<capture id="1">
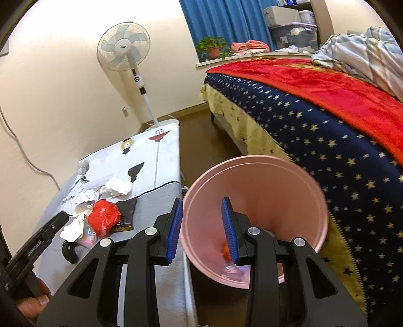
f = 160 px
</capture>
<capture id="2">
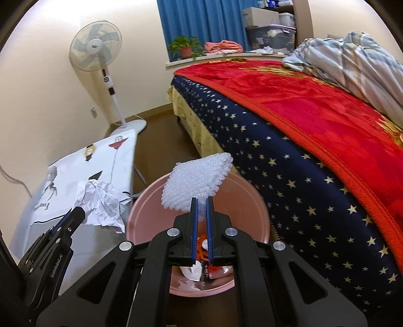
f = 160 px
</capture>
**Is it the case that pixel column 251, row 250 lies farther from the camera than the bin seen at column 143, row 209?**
No.

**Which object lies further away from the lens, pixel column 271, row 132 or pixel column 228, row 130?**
Pixel column 228, row 130.

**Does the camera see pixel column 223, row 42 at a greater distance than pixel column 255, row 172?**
Yes.

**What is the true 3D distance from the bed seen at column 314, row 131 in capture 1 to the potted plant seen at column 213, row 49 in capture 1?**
172 cm.

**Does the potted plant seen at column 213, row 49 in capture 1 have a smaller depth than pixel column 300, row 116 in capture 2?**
No.

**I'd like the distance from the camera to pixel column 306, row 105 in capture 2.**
20 cm.

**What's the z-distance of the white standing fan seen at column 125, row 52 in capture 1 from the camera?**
84 cm.

